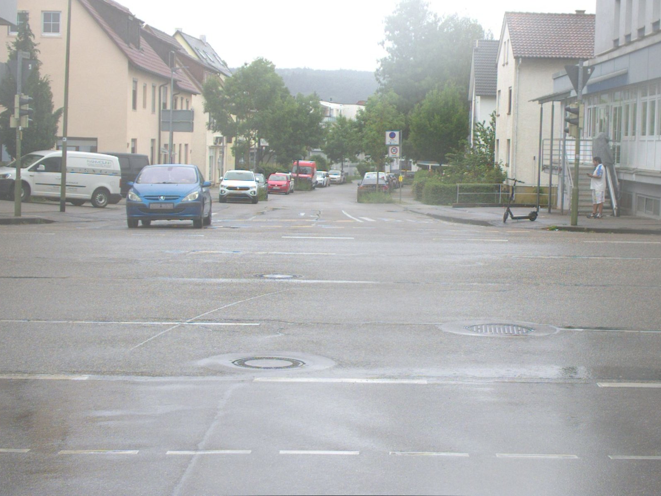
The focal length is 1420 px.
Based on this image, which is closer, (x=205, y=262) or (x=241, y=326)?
(x=241, y=326)

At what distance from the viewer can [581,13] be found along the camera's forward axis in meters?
77.6

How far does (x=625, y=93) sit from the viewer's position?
47983mm

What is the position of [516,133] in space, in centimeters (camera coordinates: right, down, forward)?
(1022, -624, 7759)

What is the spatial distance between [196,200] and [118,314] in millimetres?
15445

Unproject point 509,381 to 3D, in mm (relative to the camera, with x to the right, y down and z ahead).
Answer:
(1593, 1181, 12625)

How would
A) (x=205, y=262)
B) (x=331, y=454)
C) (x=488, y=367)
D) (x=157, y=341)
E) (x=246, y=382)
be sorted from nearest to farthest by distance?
(x=331, y=454) < (x=246, y=382) < (x=488, y=367) < (x=157, y=341) < (x=205, y=262)

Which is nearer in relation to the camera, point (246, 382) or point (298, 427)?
point (298, 427)

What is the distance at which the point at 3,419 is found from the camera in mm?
10498

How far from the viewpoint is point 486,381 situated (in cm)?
1253

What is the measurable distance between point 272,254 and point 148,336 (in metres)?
9.51

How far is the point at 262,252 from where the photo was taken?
24.6 m

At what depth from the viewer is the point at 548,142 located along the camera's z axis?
243 ft

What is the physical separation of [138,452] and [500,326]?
7.68 m

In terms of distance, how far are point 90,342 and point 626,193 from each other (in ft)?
101

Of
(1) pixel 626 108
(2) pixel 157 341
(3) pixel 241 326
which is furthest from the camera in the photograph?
(1) pixel 626 108

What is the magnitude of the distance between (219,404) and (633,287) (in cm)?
1021

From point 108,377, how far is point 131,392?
68 centimetres

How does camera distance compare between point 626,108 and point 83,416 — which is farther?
point 626,108

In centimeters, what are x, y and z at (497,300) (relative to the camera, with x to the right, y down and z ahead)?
(215, 67, 1828)

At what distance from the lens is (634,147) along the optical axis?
4563 cm

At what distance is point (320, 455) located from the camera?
902 cm

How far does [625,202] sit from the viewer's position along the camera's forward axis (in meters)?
43.8
